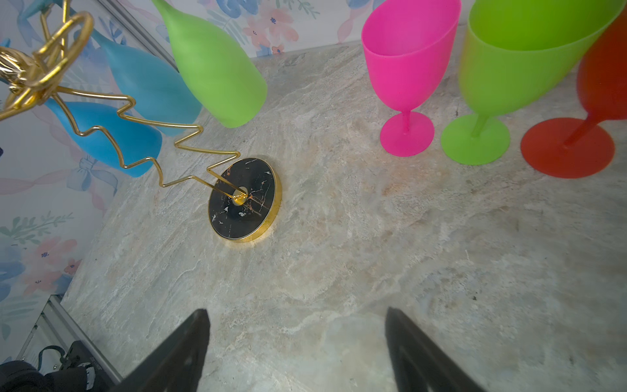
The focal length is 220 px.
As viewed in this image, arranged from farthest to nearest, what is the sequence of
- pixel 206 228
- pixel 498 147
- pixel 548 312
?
pixel 206 228 > pixel 498 147 > pixel 548 312

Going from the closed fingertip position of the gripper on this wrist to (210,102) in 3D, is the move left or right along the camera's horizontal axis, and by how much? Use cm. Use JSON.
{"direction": "left", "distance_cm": 9.9}

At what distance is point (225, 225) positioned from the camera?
0.40 meters

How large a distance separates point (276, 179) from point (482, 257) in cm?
30.3

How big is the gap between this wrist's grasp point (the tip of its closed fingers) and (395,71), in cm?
21.7

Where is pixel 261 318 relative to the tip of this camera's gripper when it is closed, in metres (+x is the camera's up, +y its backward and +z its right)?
(-0.126, -0.242, -0.053)

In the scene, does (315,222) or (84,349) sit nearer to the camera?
(315,222)

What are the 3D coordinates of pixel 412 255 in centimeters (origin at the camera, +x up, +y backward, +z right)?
(-7.2, -28.3, 15.0)

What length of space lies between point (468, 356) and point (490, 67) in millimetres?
263

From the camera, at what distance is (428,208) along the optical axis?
294 mm

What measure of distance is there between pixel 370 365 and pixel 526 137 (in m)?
0.33

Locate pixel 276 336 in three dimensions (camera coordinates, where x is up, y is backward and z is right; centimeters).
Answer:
(-19.1, -31.8, -2.9)

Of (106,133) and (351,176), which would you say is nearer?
(106,133)

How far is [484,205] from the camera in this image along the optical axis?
26.9cm

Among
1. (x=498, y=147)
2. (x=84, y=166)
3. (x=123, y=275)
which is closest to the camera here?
(x=498, y=147)

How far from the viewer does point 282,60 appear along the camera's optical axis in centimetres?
52.7

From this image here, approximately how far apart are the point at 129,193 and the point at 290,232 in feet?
1.68

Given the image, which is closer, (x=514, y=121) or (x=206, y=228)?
(x=514, y=121)

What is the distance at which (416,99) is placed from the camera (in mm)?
236

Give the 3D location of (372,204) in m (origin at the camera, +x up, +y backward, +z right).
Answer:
(-0.011, -0.326, 0.112)

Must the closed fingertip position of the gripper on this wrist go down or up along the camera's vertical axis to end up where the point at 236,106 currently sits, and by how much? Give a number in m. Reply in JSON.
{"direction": "up", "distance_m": 0.151}

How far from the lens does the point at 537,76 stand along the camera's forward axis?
6.49 inches

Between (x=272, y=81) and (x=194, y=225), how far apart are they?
35.2 centimetres

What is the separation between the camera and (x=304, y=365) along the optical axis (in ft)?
0.96

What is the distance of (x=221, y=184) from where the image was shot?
1.446 ft

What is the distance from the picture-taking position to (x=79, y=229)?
62.1cm

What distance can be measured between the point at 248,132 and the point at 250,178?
0.13m
